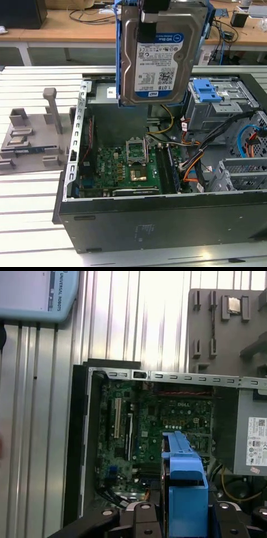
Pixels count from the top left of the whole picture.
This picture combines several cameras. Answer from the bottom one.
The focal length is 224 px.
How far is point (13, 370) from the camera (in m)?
0.502
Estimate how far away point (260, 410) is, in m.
0.358
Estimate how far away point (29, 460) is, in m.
0.500
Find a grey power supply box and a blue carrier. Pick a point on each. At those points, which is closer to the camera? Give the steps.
Grey power supply box: pixel (257, 437), depth: about 35.8 cm
Blue carrier: pixel (184, 476), depth: about 12.9 cm
Comparison: 12.9 < 35.8
Answer: blue carrier
